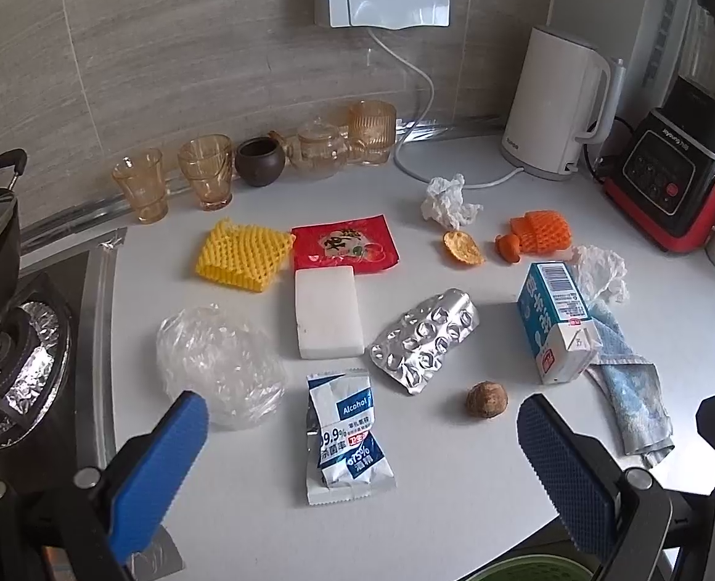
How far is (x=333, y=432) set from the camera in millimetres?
281

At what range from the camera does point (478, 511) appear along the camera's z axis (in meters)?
0.253

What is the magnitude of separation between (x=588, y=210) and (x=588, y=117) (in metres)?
0.153

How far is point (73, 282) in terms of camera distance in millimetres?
393

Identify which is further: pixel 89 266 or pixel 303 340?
pixel 89 266

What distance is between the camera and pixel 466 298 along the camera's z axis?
1.223 ft

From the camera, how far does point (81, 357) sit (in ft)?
1.068

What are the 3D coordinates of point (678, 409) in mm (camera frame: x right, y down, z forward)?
(359, 132, 296)

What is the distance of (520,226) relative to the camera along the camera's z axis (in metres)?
0.457

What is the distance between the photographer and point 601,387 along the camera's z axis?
0.319m

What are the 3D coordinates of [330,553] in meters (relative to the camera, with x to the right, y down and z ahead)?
(-0.020, 0.194, 0.233)

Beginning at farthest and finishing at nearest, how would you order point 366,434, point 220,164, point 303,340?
point 220,164, point 303,340, point 366,434

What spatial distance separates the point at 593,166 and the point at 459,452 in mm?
585

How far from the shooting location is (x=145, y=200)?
0.455 m

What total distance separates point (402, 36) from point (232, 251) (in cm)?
41.1

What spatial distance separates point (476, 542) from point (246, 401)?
0.715ft

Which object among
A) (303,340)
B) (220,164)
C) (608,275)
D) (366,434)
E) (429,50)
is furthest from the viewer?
(429,50)

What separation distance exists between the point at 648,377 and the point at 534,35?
1.691ft

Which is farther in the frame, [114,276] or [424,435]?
[114,276]

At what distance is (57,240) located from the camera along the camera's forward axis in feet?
1.486

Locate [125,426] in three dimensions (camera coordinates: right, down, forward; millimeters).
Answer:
(-215, 125, 289)

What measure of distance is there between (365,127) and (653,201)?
0.473 m

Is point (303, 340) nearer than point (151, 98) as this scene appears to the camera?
Yes
